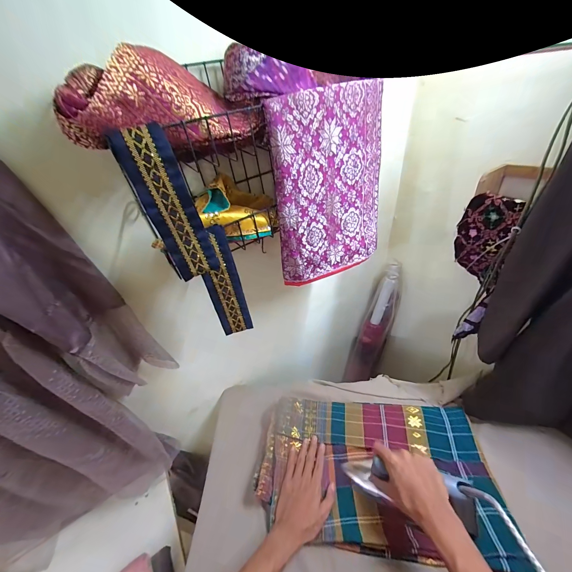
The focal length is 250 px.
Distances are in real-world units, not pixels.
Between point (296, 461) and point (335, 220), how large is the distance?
1.627 feet

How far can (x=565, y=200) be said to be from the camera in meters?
0.358

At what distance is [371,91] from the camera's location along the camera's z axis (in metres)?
0.378

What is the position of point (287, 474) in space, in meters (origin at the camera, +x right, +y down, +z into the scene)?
(0.004, 0.383, 0.513)

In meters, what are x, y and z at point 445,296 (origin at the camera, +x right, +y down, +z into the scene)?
(0.485, 0.032, 0.767)

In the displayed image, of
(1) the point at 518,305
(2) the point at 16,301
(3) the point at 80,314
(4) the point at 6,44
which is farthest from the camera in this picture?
(1) the point at 518,305

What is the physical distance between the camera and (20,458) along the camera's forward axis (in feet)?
1.430

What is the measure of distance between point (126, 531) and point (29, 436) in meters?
0.410

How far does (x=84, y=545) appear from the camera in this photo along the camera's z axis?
586 millimetres

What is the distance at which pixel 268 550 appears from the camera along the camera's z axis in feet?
1.264

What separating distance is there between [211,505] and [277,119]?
70.0 cm

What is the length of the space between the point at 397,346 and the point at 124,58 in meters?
1.039

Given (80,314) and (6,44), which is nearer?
(6,44)

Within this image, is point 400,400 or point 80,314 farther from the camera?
point 400,400

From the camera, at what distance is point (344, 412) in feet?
1.941

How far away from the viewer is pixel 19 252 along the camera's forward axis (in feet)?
0.935

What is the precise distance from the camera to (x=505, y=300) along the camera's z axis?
47.1 cm

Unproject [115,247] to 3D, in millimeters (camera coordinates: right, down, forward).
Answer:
(-261, -58, 386)

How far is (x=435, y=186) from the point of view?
0.634 meters

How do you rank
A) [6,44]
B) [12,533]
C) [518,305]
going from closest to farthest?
[6,44]
[518,305]
[12,533]

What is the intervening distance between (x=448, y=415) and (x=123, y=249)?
724 mm

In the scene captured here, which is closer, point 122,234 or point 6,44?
point 6,44

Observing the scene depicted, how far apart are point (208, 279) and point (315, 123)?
0.874 feet
